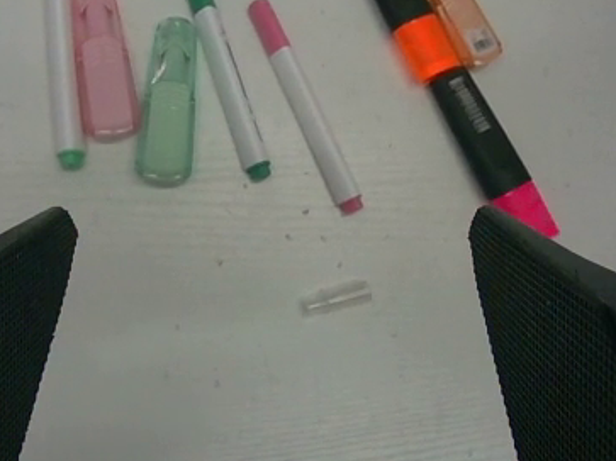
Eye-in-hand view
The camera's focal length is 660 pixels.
Q1. If the green highlighter @ (167,100) were pushed a little toward the right edge of the frame, would it get farther from the centre?
A1. no

Q2. Is the green highlighter @ (167,100) more or less of a hazard to an arm working on the left side of the view than to one on the right?
A2. more

